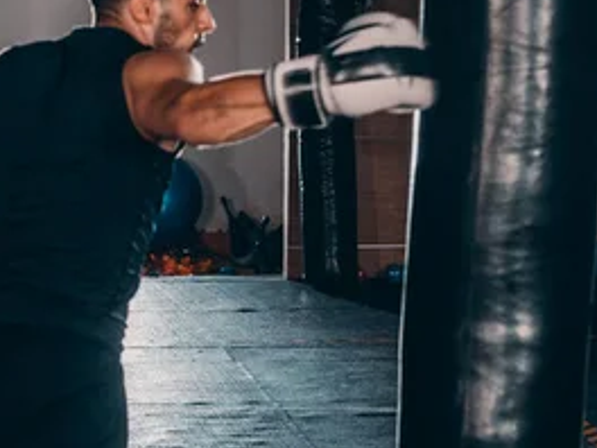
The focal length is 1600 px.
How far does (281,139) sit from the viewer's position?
17.7m

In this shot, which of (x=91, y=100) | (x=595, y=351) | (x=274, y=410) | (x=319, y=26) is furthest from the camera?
(x=319, y=26)

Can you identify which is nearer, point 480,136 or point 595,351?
point 480,136

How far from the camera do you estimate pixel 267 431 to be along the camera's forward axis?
7.96 meters

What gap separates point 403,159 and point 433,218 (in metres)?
11.3

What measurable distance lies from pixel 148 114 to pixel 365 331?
26.6 ft

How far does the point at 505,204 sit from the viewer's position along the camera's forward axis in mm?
3584

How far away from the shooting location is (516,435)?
3.66 m

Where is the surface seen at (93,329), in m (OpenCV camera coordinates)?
(-0.44, 0.23, 3.53)

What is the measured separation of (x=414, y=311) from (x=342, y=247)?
33.1ft

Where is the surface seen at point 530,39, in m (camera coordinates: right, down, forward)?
(0.51, -0.41, 3.53)

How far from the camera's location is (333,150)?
44.9ft

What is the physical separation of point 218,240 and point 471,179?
554 inches

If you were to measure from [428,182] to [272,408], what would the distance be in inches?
198

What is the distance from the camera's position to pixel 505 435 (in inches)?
144

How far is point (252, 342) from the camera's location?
11.0 m

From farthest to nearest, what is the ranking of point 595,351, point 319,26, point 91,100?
point 319,26 → point 595,351 → point 91,100

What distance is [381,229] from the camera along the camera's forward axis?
1499 centimetres

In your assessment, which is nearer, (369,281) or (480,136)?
(480,136)

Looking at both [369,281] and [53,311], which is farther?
[369,281]

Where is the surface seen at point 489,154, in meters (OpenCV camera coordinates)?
(0.43, -0.15, 3.56)

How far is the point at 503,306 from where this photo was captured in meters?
3.63

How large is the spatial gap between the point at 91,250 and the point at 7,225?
0.62 ft
